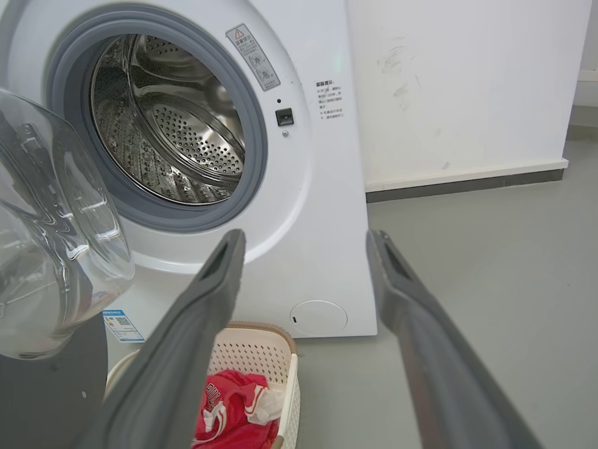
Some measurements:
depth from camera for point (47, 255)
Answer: 10.3 in.
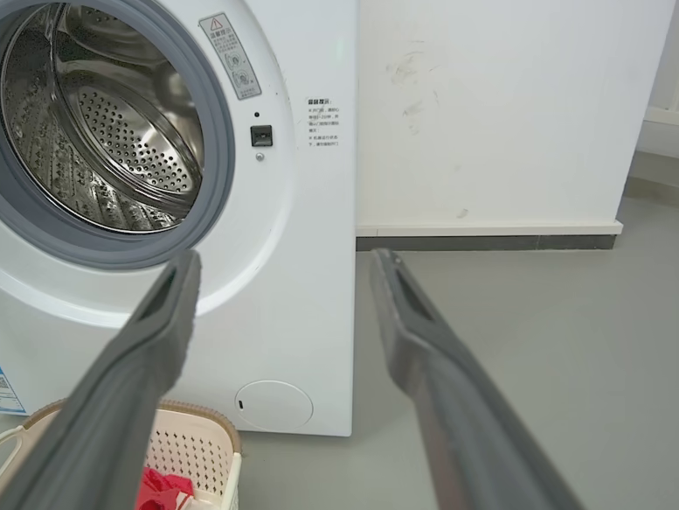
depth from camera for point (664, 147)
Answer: 59.3 in.
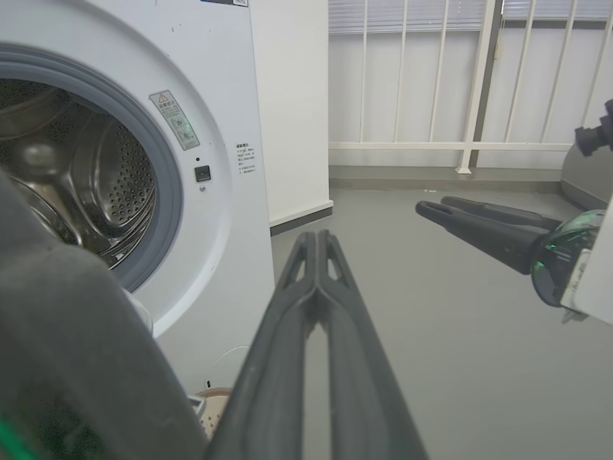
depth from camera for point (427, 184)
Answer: 63.7 in.
